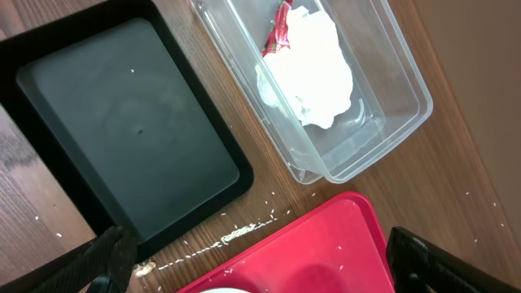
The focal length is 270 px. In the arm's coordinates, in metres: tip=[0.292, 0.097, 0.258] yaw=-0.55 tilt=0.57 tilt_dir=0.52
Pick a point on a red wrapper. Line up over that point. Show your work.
Red wrapper: pixel (278, 41)
Going straight down, the gripper lands at: (199, 179)
Offset right in the picture ≈ 0.098 m
Offset up in the picture ≈ 0.188 m
Picture right, in the arm's axes = (cos(yaw), sin(yaw)) = (cos(-0.55), sin(-0.55)) = (0.853, -0.523)
Picture up, in the arm's axes = (-sin(yaw), cos(yaw)) = (0.523, 0.853)
Move = offset right × picture right + offset up × picture up = 0.098 × (0.853, -0.523) + 0.188 × (0.523, 0.853) = (0.182, 0.109) m
Goal = tip + move = (0.292, 0.097) + (0.182, 0.109) = (0.474, 0.206) m
Length of the move = √(0.182² + 0.109²) = 0.212 m
Lined up before moving (within 0.02 m)? 0.212 ≥ 0.02, so no
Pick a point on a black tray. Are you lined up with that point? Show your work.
Black tray: pixel (106, 101)
Going straight down, the gripper lands at: (199, 179)
Offset right in the picture ≈ -0.114 m
Offset up in the picture ≈ 0.096 m
Picture right, in the arm's axes = (cos(yaw), sin(yaw)) = (cos(-0.55), sin(-0.55)) = (0.853, -0.523)
Picture up, in the arm's axes = (-sin(yaw), cos(yaw)) = (0.523, 0.853)
Move = offset right × picture right + offset up × picture up = -0.114 × (0.853, -0.523) + 0.096 × (0.523, 0.853) = (-0.047, 0.142) m
Goal = tip + move = (0.292, 0.097) + (-0.047, 0.142) = (0.245, 0.239) m
Length of the move = √((-0.047)² + 0.142²) = 0.150 m
Lined up (within 0.02 m)? 0.150 ≥ 0.02, so no
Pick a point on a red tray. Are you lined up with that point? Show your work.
Red tray: pixel (322, 255)
Going straight down, the gripper lands at: (199, 179)
Offset right in the picture ≈ 0.187 m
Offset up in the picture ≈ -0.120 m
Picture right, in the arm's axes = (cos(yaw), sin(yaw)) = (cos(-0.55), sin(-0.55)) = (0.853, -0.523)
Picture up, in the arm's axes = (-sin(yaw), cos(yaw)) = (0.523, 0.853)
Move = offset right × picture right + offset up × picture up = 0.187 × (0.853, -0.523) + (-0.120) × (0.523, 0.853) = (0.097, -0.200) m
Goal = tip + move = (0.292, 0.097) + (0.097, -0.200) = (0.389, -0.103) m
Length of the move = √(0.097² + (-0.200)²) = 0.222 m
Lined up (within 0.02 m)? 0.222 ≥ 0.02, so no
